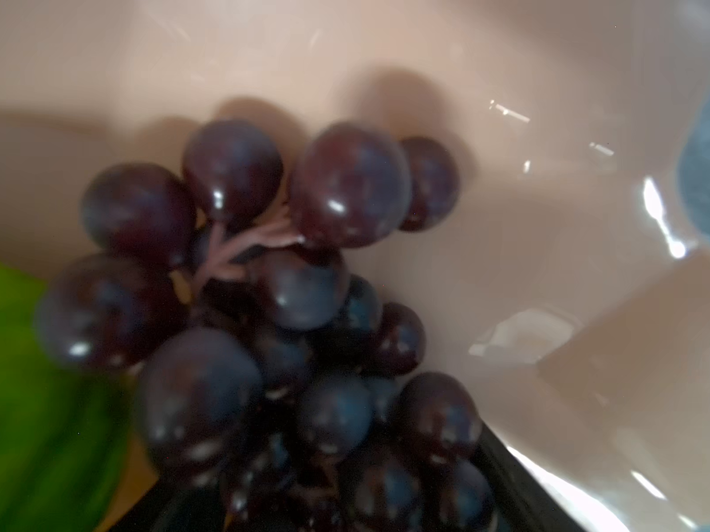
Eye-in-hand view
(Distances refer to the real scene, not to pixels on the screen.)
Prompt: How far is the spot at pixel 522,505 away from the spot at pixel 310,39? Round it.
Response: Around 4in.

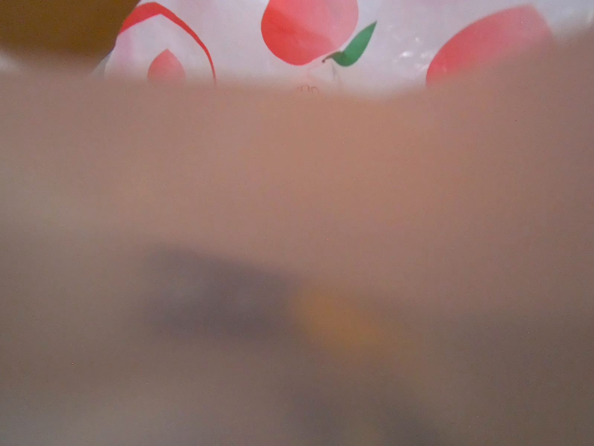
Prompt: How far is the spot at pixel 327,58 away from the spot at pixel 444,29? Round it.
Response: Around 2in.

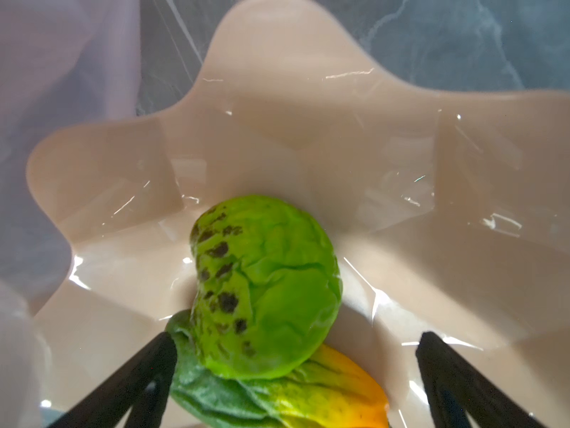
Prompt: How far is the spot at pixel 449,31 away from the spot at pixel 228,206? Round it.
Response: Around 5in.

